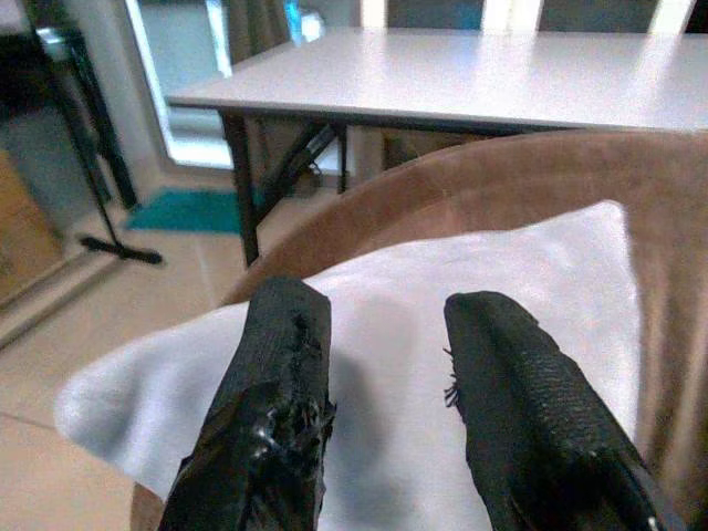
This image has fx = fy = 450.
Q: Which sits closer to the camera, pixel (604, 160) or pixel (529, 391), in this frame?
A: pixel (529, 391)
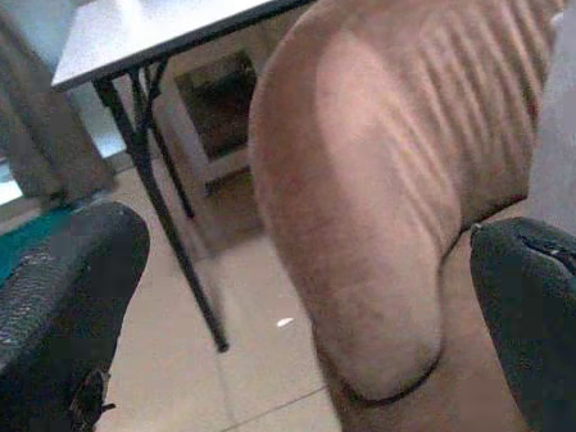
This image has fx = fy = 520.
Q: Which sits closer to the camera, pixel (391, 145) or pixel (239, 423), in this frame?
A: pixel (391, 145)
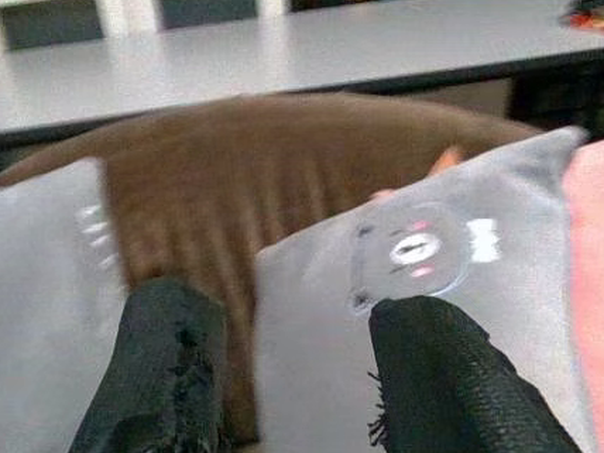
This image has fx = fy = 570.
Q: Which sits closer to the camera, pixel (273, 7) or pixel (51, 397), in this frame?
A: pixel (51, 397)
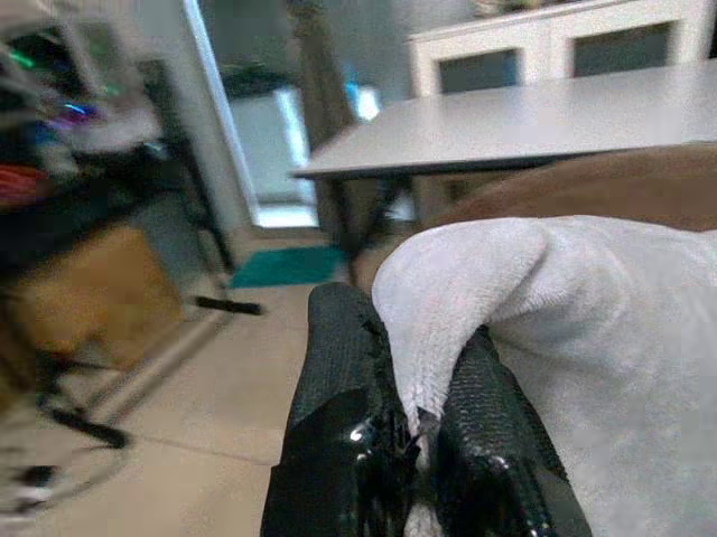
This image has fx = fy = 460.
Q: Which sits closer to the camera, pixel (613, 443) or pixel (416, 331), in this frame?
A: pixel (416, 331)
